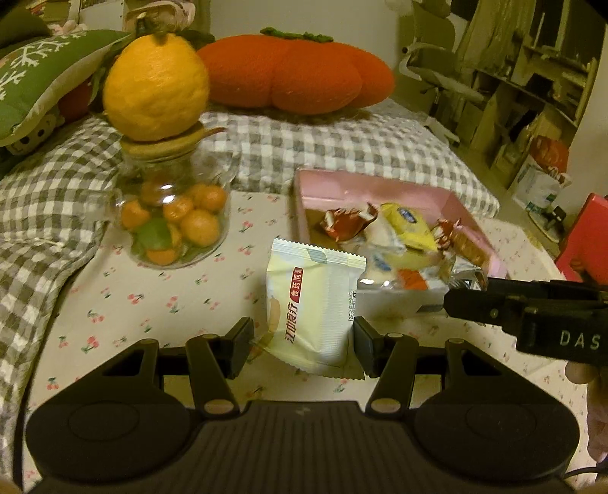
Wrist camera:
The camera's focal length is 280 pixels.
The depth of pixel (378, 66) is 15.1 inches.
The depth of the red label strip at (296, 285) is 6.3 inches.
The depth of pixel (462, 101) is 71.9 inches.
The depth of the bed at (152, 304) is 9.2 inches.
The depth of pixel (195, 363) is 3.1 inches.
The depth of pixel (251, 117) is 14.7 inches.
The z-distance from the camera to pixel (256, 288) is 10.6 inches.
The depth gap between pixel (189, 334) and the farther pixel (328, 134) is 6.6 inches.
